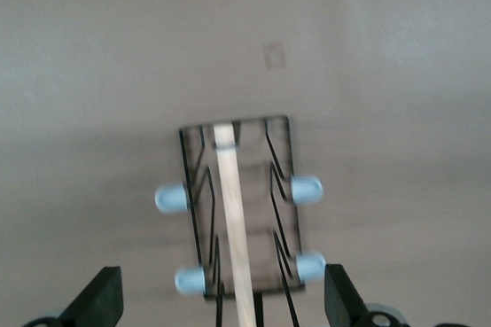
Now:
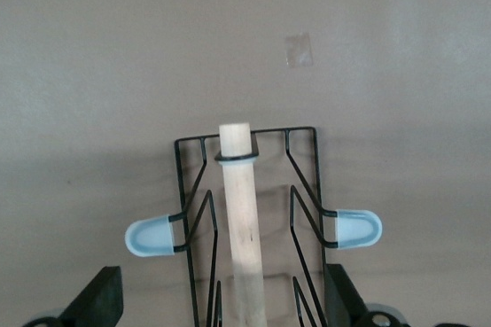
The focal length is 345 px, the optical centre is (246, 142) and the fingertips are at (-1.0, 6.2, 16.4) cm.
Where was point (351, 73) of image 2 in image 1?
[315, 72]
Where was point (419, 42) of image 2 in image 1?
[368, 46]
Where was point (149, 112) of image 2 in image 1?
[158, 107]
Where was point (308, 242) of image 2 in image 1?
[284, 206]
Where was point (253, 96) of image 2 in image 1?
[238, 92]
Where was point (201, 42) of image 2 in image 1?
[196, 50]
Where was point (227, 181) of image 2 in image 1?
[219, 160]
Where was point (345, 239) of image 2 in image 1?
[298, 198]
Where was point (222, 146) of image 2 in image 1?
[215, 139]
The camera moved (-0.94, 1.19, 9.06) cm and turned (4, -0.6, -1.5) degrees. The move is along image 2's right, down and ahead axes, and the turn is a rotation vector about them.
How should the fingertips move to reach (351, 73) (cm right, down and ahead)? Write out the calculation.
Same point in image 1: (315, 72)
Lens distortion: small
Corrected for the turn = (315, 72) rotated by (-4, 0.6, 1.5) degrees = (319, 98)
Parallax in x = 319 - 351 = -32 px
Pixels from centre = 319 - 246 = 73 px
Depth = (focal length × move right - pixels from centre × move ahead) / parallax = (345 × (-0.94) - 73 × 9.06) / (-32) = (-324.3 - 661.38) / (-32) = -985.68 / (-32) = 30.8 cm
Right of the camera = (x - centre x) × depth / focal length = (351 - 246) × 30.8 / 345 = 9.4 cm
Down from the camera = (y - centre y) × depth / focal length = (73 - 142) × 30.8 / 345 = -6.2 cm
From the fingertips = (right, down, depth) - fingertips = (9.4, -6.2, 30.8) - (-1.0, 6.2, 16.4) = (10.4, -12.4, 14.4) cm
Would closing now pinch that exact spot? no
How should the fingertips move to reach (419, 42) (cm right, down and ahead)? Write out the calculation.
Same point in image 1: (368, 46)
Lens distortion: small
Corrected for the turn = (368, 46) rotated by (-4, 0.6, 1.5) degrees = (372, 74)
Parallax in x = 372 - 419 = -47 px
Pixels from centre = 372 - 246 = 126 px
Depth = (focal length × move right - pixels from centre × move ahead) / parallax = (345 × (-0.94) - 126 × 9.06) / (-47) = (-324.3 - 1141.56) / (-47) = -1465.86 / (-47) = 31.2 cm
Right of the camera ≈ 15.9 cm
Down from the camera ≈ -9.0 cm
From the fingertips = (right, down, depth) - fingertips = (15.9, -9.0, 31.2) - (-1.0, 6.2, 16.4) = (16.9, -15.2, 14.8) cm
Would closing now pinch that exact spot? no
